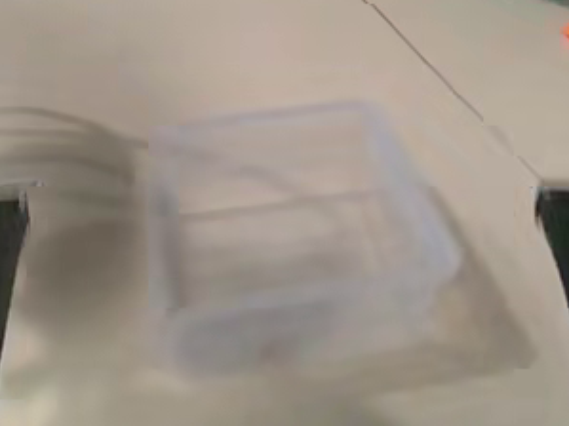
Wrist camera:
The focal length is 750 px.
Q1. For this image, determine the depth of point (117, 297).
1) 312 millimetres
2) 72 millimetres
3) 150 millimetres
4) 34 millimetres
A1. 1)

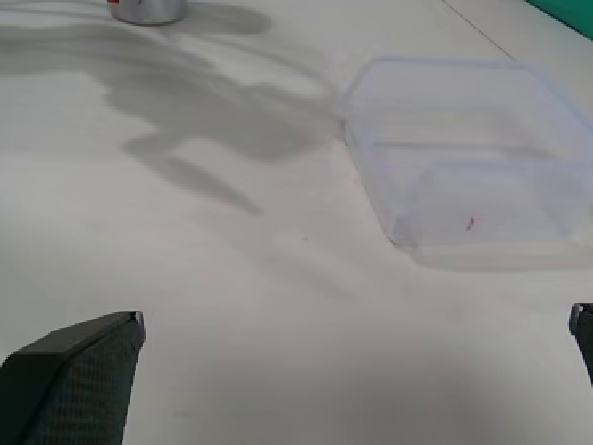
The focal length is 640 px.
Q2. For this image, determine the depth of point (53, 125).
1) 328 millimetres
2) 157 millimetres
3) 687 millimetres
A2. 1)

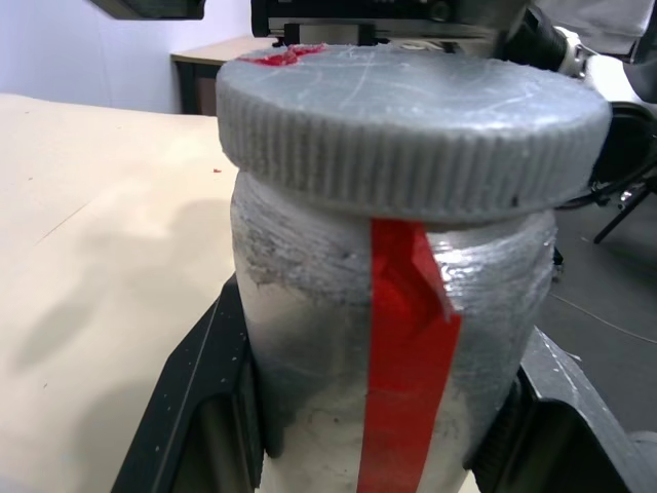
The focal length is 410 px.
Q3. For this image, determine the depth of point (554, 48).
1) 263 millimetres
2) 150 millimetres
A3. 1)

